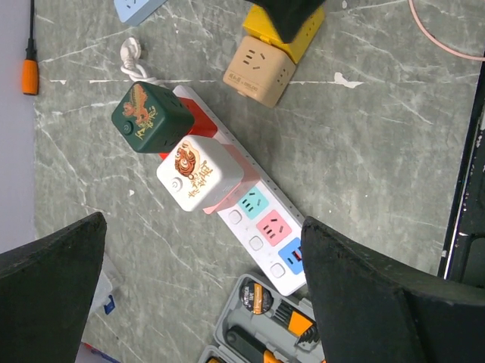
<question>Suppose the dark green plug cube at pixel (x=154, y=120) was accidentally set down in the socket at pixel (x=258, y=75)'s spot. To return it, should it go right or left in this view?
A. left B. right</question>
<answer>A</answer>
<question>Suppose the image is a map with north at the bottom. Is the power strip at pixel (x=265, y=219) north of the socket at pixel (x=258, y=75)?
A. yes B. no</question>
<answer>A</answer>
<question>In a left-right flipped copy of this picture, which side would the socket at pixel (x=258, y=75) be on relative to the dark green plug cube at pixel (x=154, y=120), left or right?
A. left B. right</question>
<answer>A</answer>
